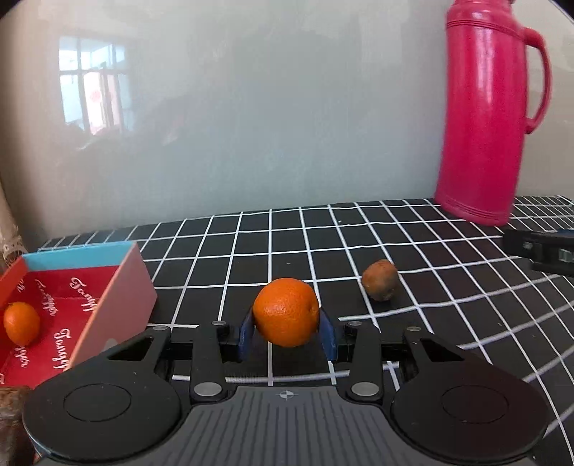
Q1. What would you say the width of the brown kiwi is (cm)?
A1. 2.9 centimetres

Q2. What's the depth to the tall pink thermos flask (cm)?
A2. 23.7 centimetres

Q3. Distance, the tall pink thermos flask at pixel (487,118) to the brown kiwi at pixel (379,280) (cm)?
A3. 26.5 centimetres

